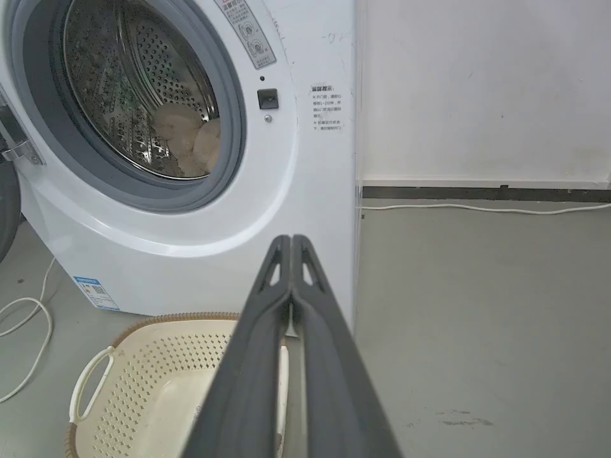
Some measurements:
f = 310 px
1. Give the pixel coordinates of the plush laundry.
(189, 144)
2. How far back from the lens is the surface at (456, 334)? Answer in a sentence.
The camera is 25.0 in from the surface at (456, 334).
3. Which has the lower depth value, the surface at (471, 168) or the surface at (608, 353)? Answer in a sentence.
The surface at (608, 353) is closest.
